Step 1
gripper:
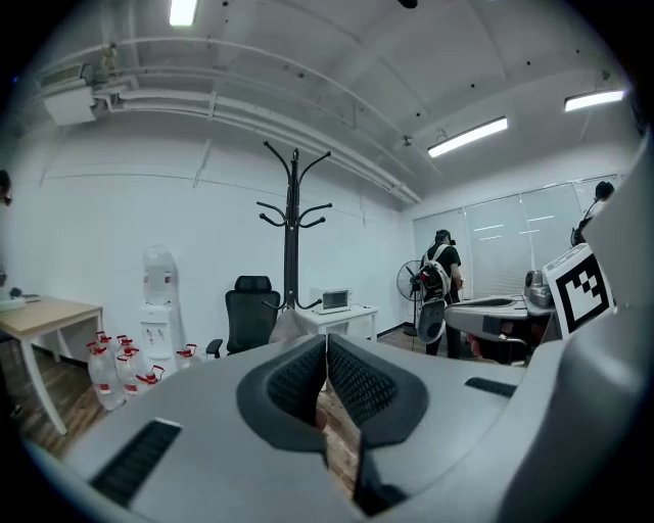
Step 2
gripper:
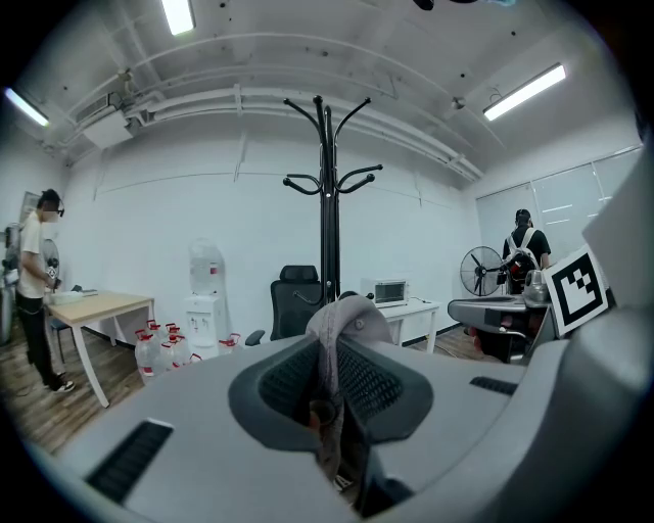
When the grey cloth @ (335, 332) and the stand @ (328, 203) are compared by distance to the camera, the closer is the grey cloth.
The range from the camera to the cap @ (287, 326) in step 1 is 0.43 meters.
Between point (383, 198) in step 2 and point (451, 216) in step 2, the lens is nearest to point (383, 198) in step 2.
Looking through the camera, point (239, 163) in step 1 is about 1.61 meters away.
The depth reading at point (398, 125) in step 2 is 1.40 meters.
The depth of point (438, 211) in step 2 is 2.18 meters.
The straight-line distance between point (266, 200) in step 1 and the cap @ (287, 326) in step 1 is 1.75 meters.
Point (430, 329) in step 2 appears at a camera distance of 1.38 meters.
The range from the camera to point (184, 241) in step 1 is 1.27 meters.
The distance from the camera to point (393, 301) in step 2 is 1.36 meters.
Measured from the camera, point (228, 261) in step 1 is 1.51 meters away.
